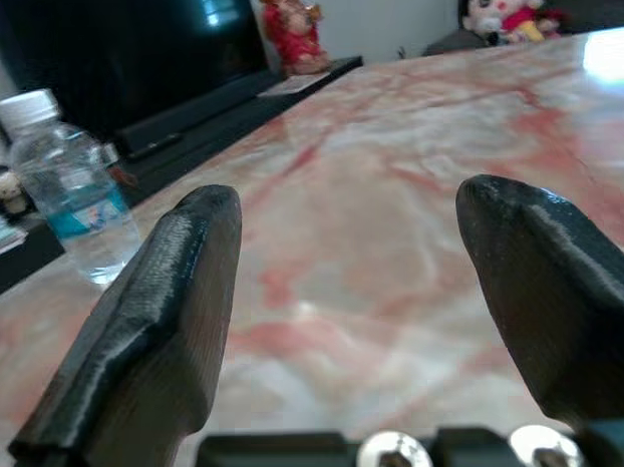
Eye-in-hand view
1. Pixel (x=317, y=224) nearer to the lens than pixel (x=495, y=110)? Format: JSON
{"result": true}
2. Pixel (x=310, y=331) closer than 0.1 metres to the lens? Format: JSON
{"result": false}
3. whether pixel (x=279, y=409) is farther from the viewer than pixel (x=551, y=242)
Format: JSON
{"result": true}
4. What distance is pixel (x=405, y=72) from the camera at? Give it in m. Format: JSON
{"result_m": 0.662}
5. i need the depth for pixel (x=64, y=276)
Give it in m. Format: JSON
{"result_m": 0.328}
